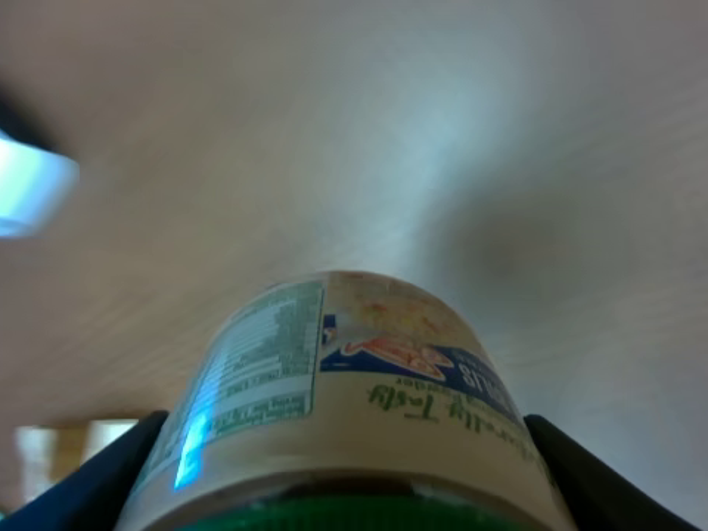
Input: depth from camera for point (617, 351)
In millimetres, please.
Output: Approx. 302 millimetres
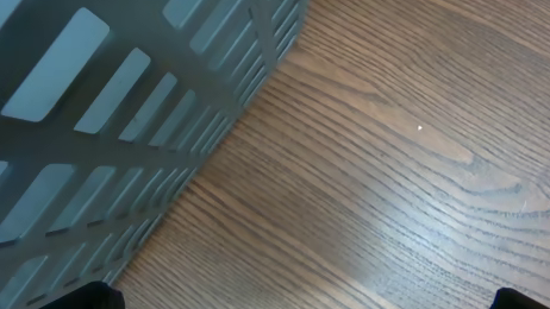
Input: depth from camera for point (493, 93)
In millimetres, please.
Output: Approx. 272 millimetres
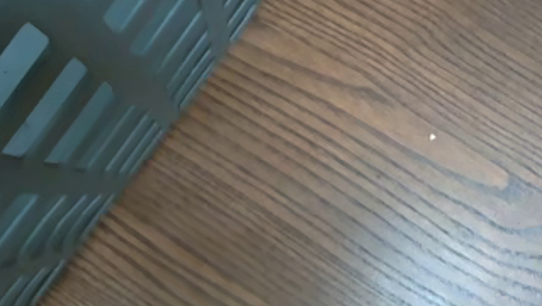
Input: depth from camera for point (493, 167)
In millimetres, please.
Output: Approx. 281 millimetres
